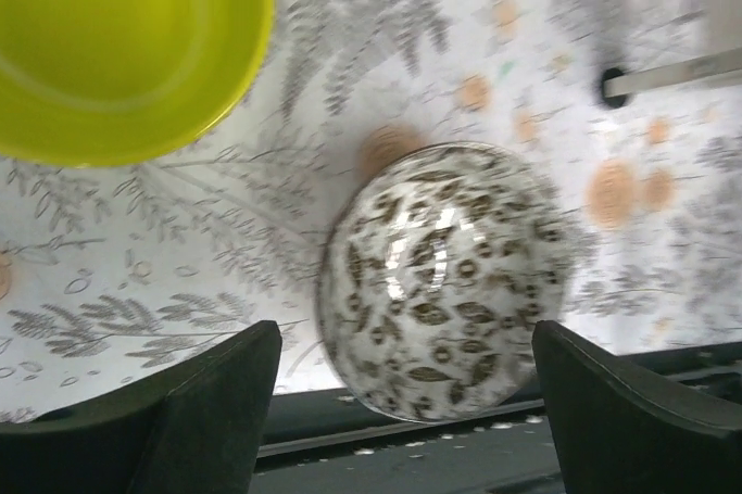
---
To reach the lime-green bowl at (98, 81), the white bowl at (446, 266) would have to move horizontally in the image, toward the left.
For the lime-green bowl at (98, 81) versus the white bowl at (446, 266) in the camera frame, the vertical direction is up.
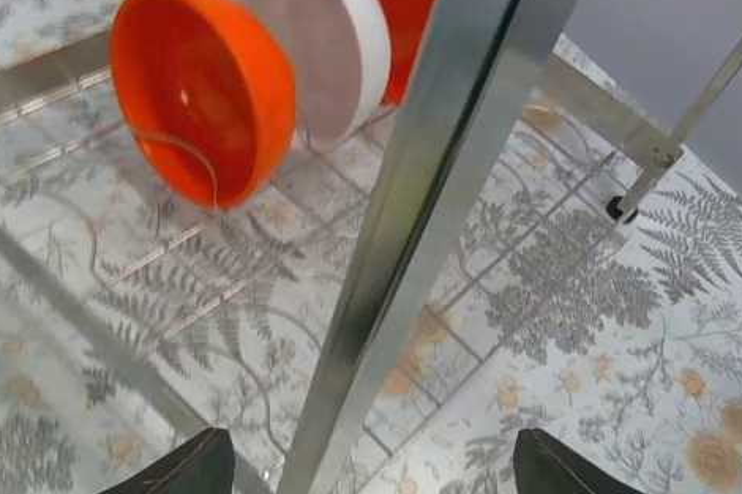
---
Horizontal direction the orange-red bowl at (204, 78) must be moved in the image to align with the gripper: right.
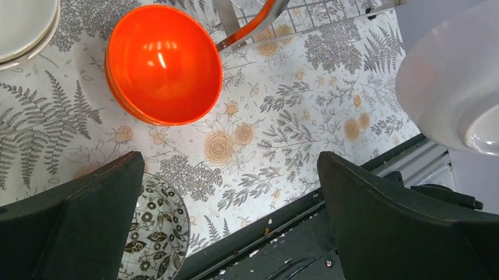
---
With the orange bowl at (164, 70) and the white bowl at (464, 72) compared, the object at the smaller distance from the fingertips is the white bowl.
